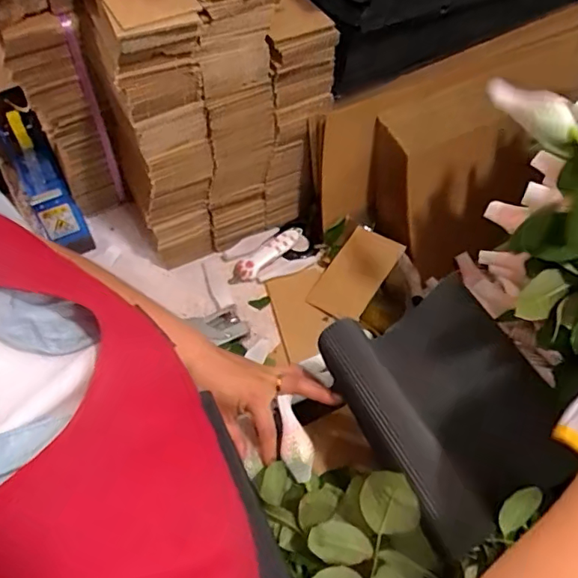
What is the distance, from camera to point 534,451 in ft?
1.51

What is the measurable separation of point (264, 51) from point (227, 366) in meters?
0.34

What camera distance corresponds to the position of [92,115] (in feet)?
2.15

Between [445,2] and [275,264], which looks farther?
[275,264]

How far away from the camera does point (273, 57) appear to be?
0.57 m

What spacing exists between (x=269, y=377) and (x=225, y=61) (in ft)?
1.10

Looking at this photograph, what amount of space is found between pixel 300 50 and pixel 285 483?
469mm

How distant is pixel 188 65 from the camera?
524 mm

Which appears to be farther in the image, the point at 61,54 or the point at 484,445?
the point at 61,54

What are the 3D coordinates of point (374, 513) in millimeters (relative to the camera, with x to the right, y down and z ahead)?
(73, 192, 437)

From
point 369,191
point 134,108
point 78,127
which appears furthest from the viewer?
point 369,191

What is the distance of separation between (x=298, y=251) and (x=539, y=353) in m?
0.38

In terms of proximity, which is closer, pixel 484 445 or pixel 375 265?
pixel 484 445

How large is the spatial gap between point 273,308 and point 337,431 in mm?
216

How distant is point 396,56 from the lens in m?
0.65

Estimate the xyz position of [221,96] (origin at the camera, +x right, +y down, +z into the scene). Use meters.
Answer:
(-0.074, -0.213, 0.567)

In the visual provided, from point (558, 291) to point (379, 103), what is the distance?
0.36 meters

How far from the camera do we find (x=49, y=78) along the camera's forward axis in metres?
0.60

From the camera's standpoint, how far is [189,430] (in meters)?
0.29

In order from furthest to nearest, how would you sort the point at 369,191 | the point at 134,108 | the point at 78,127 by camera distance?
the point at 369,191
the point at 78,127
the point at 134,108

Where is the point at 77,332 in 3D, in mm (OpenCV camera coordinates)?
(-115, 24, 279)

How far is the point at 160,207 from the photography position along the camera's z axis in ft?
2.12

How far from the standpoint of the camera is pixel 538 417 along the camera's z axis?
0.46 metres
